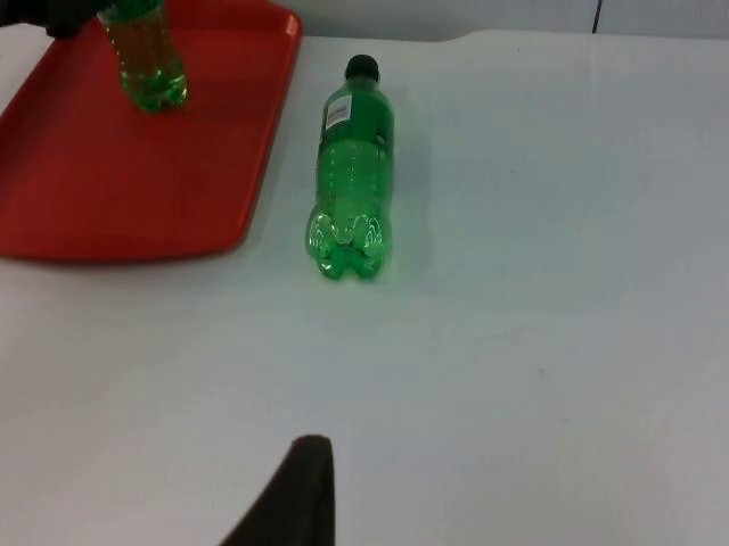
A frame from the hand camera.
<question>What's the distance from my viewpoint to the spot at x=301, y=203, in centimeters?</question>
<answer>around 56.8 cm</answer>
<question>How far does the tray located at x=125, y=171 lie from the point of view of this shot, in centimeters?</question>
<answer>around 60.1 cm</answer>
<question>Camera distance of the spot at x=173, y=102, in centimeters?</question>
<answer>around 65.4 cm</answer>
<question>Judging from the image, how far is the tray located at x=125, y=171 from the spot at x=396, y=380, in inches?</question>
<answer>around 12.4 in</answer>
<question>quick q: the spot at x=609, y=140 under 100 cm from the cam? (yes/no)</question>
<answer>yes</answer>
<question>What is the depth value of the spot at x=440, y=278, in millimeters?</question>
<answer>around 507 mm</answer>
